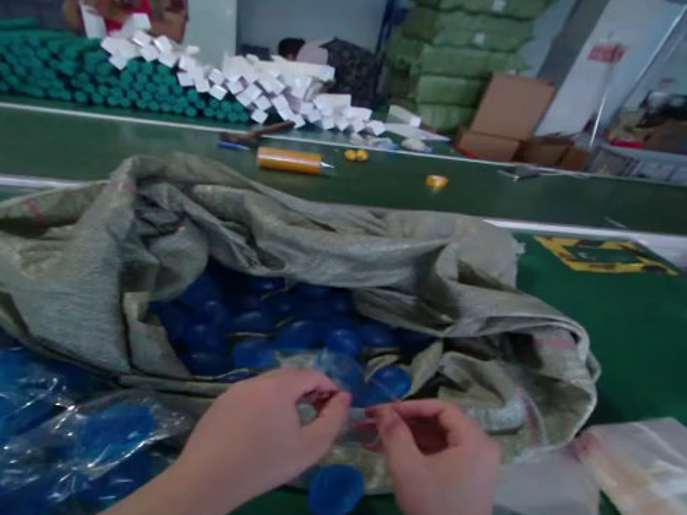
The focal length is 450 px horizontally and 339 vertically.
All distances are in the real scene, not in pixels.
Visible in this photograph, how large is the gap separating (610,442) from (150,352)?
45.5 cm

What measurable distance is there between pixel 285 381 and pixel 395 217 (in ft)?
2.056

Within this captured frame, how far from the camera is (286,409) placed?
242 millimetres

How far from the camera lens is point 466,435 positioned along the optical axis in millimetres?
261

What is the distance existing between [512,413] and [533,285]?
0.433m

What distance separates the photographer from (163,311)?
18.86 inches

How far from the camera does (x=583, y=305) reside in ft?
2.477

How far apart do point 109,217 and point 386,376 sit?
335 mm

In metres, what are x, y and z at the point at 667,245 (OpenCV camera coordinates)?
(0.840, -0.033, 1.234)

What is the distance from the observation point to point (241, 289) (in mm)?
578

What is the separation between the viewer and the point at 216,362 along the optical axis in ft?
1.496

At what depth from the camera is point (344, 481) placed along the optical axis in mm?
325

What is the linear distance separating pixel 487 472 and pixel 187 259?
42.0 cm

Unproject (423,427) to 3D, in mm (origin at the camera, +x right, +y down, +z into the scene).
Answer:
(58, 157, 292)

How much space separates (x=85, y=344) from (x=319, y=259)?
0.966 ft

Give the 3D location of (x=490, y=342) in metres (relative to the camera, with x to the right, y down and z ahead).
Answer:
(0.178, 0.134, 0.533)

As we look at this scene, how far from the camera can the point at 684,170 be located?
7.312ft

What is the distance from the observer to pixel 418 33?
12.413 ft
